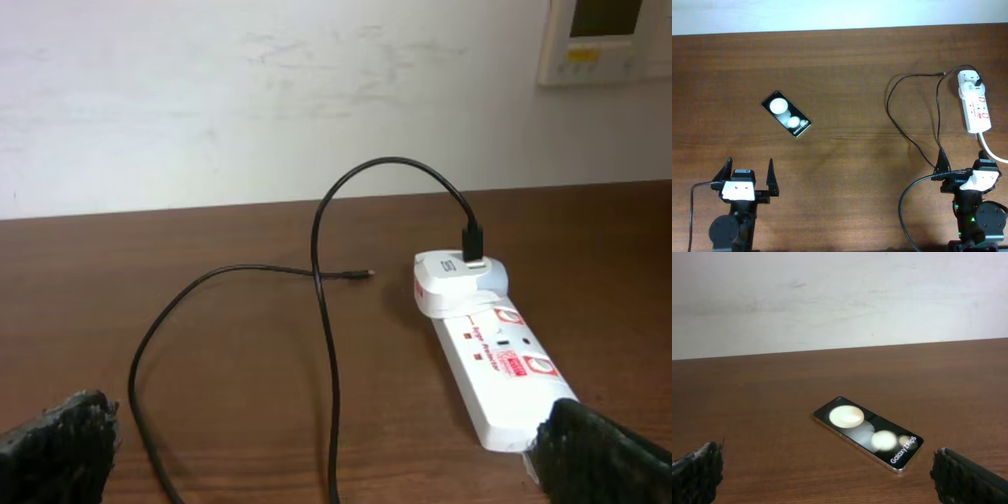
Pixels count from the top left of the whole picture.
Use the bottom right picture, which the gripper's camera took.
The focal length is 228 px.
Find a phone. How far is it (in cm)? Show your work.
Location: (868, 432)
Edge pixels: (822, 406), (912, 457)
Apparent size = sqrt((912 - 822)**2 + (457 - 406)**2) = 103 px
Physical size ~ 16.6 cm
Depth = focal length * physical size / apparent size = 228 * 16.6 / 103 = 36.7 cm
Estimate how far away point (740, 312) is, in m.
0.56
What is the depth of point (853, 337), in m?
0.61
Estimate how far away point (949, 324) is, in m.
0.61
